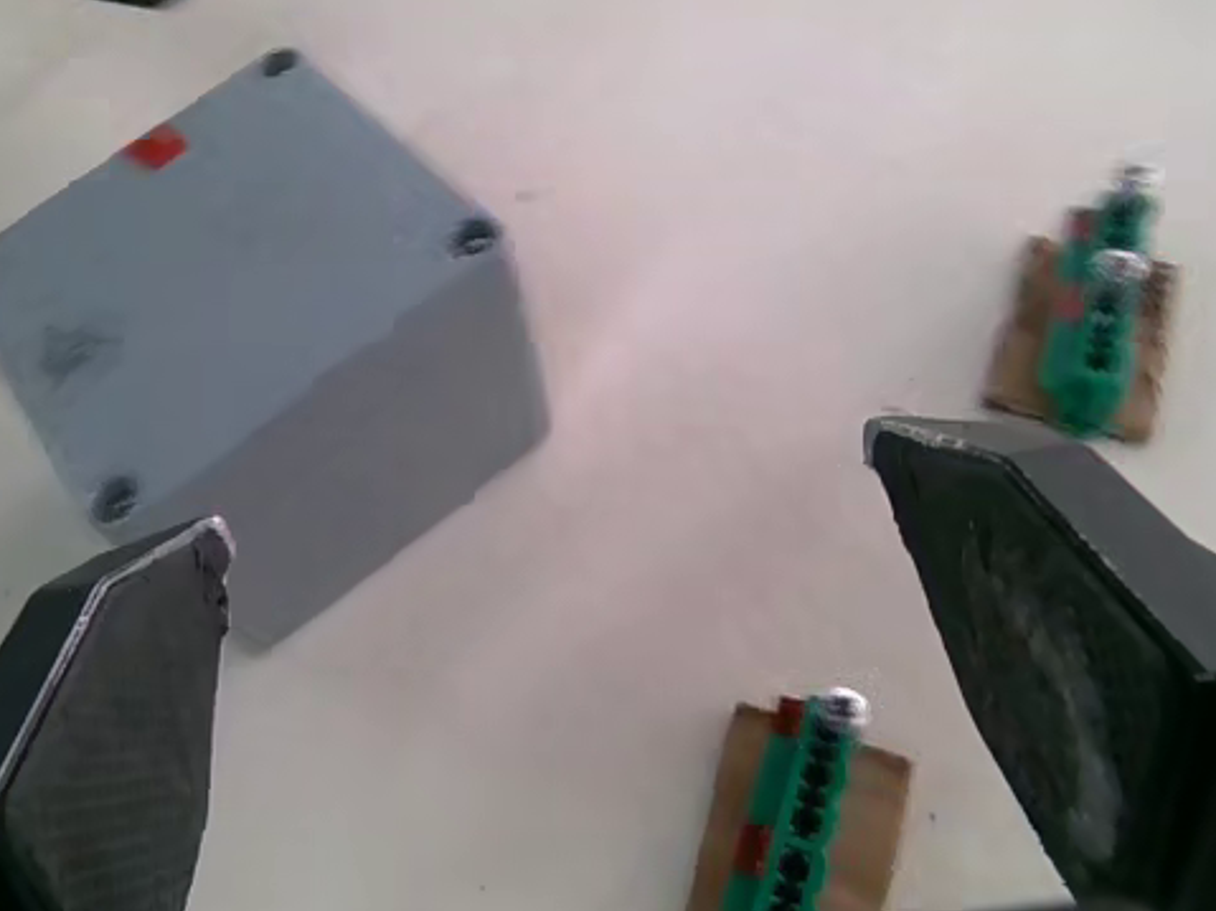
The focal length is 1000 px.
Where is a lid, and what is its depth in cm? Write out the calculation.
Location: (209, 275)
Opposite edges: (29, 417), (415, 158)
Span in the image = √((415 − 29)² + (417 − 158)²) = 465 px
Real span ≈ 7.3 cm
Depth = focal length × real span ÷ span in the image = 1000 × 7.3 ÷ 465 = 15.7 cm
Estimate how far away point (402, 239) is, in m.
0.153
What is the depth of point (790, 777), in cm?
14.1
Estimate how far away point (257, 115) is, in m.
0.174
